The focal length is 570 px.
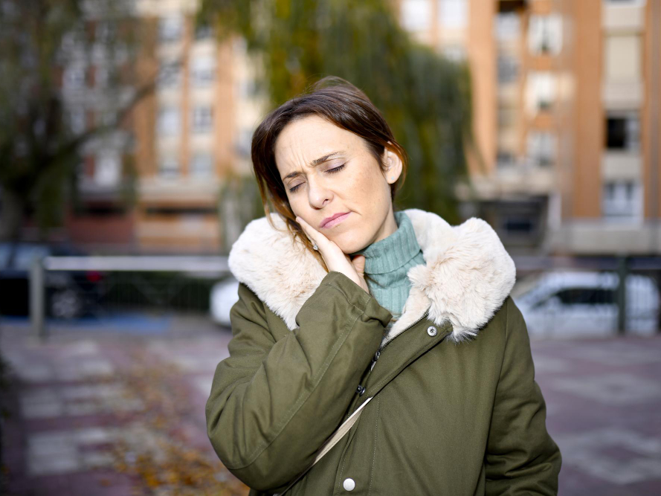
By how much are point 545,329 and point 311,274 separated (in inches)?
351

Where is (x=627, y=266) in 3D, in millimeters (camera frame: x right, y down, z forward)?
(4728, 296, 9002)

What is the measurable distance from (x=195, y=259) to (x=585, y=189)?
60.8 ft

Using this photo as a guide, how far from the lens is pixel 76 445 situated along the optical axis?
4.13 metres

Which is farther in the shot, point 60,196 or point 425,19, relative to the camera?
point 425,19

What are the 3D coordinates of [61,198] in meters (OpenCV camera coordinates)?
(-5.73, -1.06, 12.17)

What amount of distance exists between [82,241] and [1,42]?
24.2 meters

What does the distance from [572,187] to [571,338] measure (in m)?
17.0

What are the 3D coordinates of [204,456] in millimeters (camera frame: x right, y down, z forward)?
(-894, 1478, 4030)

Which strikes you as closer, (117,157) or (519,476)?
(519,476)

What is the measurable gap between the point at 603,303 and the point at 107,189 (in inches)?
1100

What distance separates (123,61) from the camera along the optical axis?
11.8 metres

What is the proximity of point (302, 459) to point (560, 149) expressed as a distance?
86.0 ft

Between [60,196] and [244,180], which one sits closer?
[244,180]

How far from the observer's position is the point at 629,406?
5.27m

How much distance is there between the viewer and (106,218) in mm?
32394

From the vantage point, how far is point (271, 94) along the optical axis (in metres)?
8.12

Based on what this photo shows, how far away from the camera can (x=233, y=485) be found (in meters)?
3.62

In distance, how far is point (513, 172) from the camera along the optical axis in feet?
87.1

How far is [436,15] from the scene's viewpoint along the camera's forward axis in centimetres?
2654

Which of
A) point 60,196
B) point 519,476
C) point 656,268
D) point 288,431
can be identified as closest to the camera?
point 288,431

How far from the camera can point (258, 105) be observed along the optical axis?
9.05 metres

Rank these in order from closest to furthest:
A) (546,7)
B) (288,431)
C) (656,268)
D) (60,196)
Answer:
(288,431) < (656,268) < (60,196) < (546,7)
